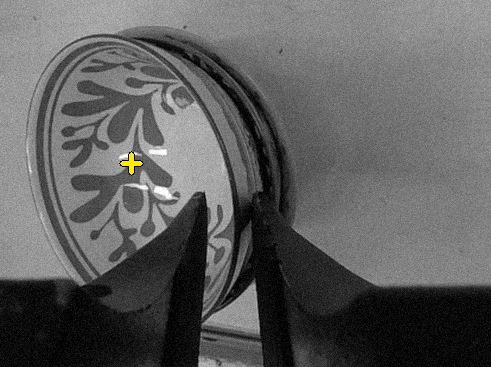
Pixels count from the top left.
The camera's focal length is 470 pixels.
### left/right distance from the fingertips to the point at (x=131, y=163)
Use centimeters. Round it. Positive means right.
-5

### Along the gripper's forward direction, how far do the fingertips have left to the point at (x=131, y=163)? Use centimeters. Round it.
5

